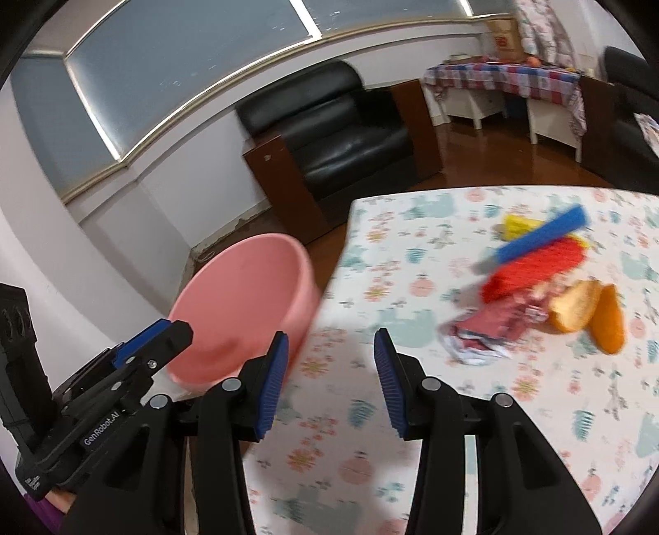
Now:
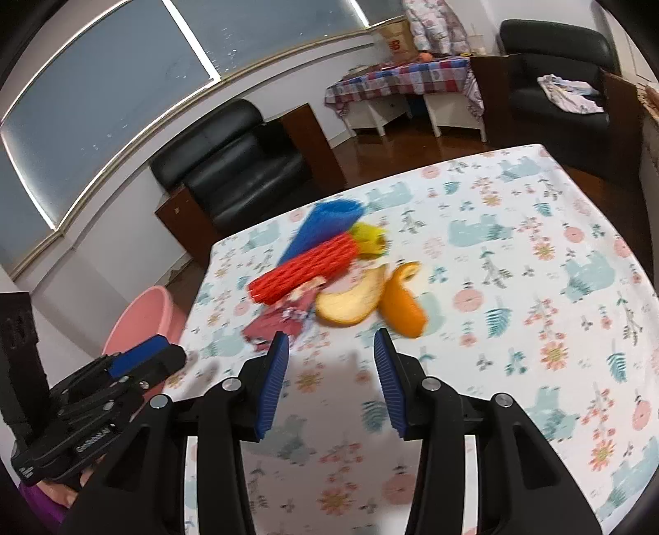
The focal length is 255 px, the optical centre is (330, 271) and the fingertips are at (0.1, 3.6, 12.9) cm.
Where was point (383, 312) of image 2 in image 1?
[591, 325]
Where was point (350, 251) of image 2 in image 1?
[577, 259]
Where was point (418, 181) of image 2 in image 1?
[590, 200]
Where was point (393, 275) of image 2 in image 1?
[604, 291]
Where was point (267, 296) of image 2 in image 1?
[514, 286]
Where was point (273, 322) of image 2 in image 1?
[505, 318]
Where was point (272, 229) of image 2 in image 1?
[445, 201]
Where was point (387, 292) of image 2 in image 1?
[599, 307]
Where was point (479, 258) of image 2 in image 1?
[641, 293]
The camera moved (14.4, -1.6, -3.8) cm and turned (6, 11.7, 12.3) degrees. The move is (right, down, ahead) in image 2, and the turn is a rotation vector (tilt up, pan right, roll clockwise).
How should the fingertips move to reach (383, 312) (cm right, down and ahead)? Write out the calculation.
Match in image 1: (591, 325)
Lens distortion: too large to triangulate
Estimated depth ≈ 18.4 cm
Right of the camera = (x − centre x) × depth ÷ focal length = (383 − 330) × 18.4 ÷ 255 = 3.8 cm
Down from the camera = (y − centre y) × depth ÷ focal length = (312 − 271) × 18.4 ÷ 255 = 3.0 cm
From the fingertips = (right, down, depth) − fingertips = (3.8, 3.0, 18.4) − (0.1, 3.6, 12.9) = (3.7, -0.6, 5.5) cm
Between the fingers? no
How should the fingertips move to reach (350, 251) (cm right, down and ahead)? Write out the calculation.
Match in image 1: (577, 259)
Lens distortion: too large to triangulate
Estimated depth ≈ 20.2 cm
Right of the camera = (x − centre x) × depth ÷ focal length = (350 − 330) × 20.2 ÷ 255 = 1.6 cm
Down from the camera = (y − centre y) × depth ÷ focal length = (251 − 271) × 20.2 ÷ 255 = -1.6 cm
From the fingertips = (right, down, depth) − fingertips = (1.6, -1.6, 20.2) − (0.1, 3.6, 12.9) = (1.5, -5.2, 7.3) cm
Between the fingers? no
